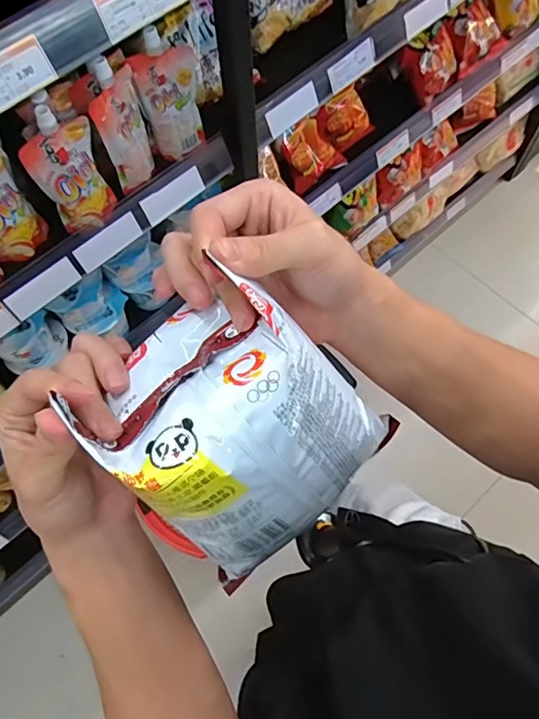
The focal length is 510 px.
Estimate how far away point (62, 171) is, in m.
0.58
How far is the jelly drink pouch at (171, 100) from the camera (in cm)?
63.1
